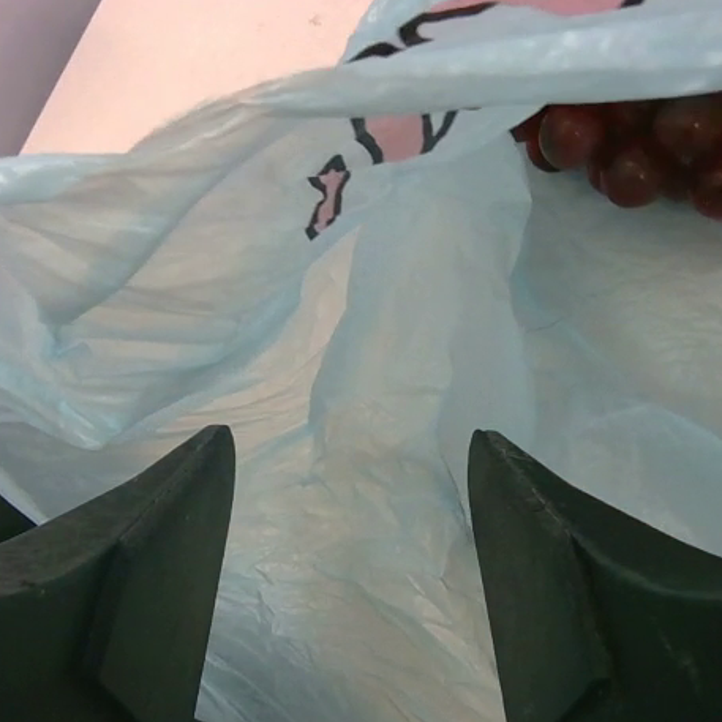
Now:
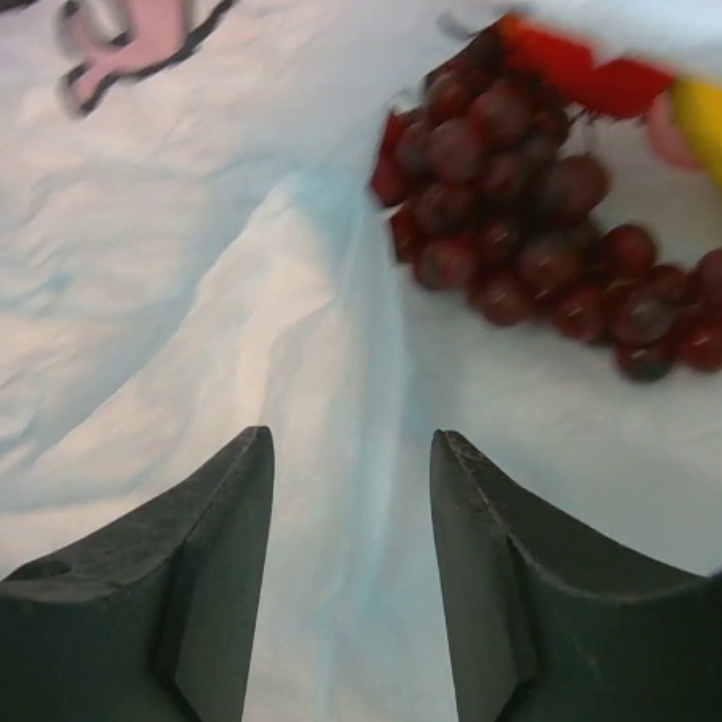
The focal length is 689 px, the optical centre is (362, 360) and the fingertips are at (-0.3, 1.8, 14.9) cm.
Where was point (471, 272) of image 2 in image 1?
[595, 144]
